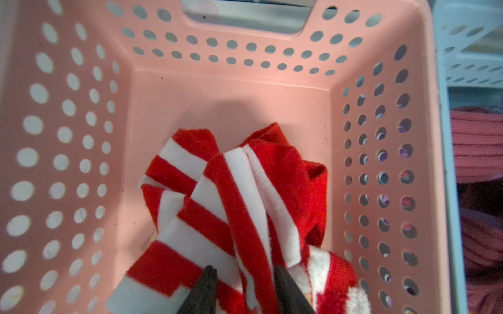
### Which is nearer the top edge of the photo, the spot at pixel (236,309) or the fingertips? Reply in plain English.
The fingertips are nearer the top of the photo than the spot at pixel (236,309).

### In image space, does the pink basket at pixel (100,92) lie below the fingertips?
Nope.

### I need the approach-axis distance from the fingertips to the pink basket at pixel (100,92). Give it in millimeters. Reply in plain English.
Along where the gripper points, the separation between its tips and the pink basket at pixel (100,92) is 69 mm.

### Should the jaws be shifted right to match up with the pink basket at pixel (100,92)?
Nope.

